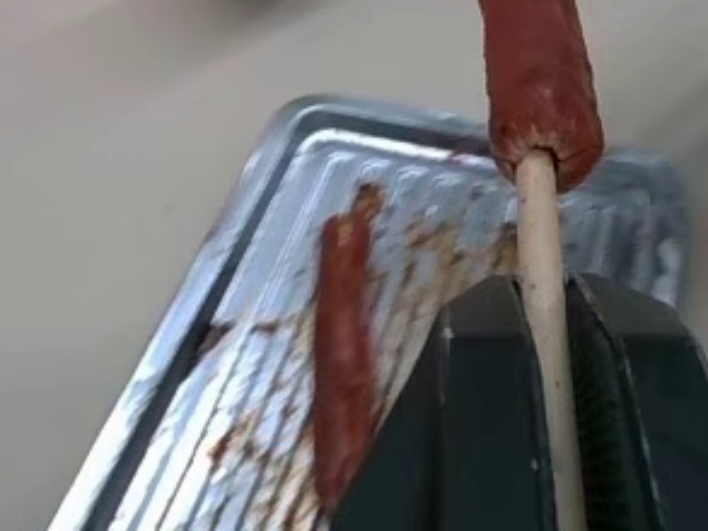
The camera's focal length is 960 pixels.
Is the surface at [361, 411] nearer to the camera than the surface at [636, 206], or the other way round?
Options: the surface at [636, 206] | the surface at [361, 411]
the surface at [361, 411]
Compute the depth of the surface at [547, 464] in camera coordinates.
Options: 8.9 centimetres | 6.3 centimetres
6.3 centimetres
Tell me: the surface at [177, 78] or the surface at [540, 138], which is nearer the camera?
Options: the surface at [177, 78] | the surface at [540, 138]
the surface at [540, 138]
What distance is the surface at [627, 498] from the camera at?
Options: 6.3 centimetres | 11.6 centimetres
6.3 centimetres
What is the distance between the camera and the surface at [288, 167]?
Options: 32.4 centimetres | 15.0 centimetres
32.4 centimetres
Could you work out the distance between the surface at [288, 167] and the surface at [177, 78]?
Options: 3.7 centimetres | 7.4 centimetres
7.4 centimetres
